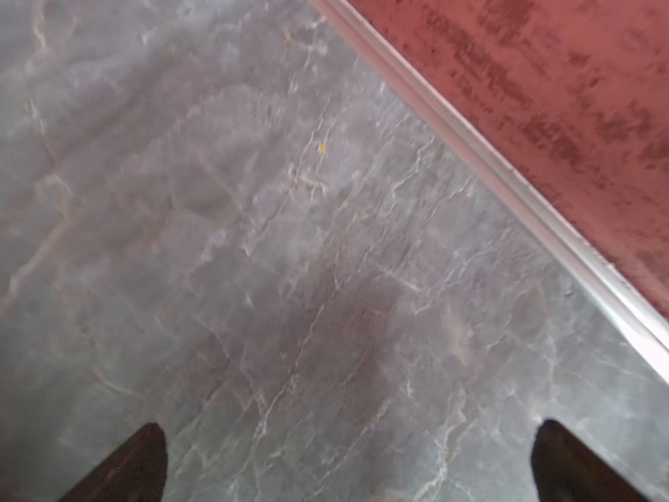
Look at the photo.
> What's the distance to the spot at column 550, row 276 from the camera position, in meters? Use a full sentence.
In this image, the depth of the spot at column 550, row 276 is roughly 0.191m.
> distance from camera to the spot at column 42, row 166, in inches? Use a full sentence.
The spot at column 42, row 166 has a depth from the camera of 7.2in.
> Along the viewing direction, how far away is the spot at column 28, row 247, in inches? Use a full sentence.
The spot at column 28, row 247 appears at a camera distance of 6.7in.
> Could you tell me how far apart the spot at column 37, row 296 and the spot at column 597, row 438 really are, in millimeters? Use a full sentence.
Going straight from the spot at column 37, row 296 to the spot at column 597, row 438 covers 248mm.
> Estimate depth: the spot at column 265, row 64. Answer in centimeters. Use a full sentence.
The estimated depth of the spot at column 265, row 64 from the camera is 21.5cm.
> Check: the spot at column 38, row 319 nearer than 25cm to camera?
Yep
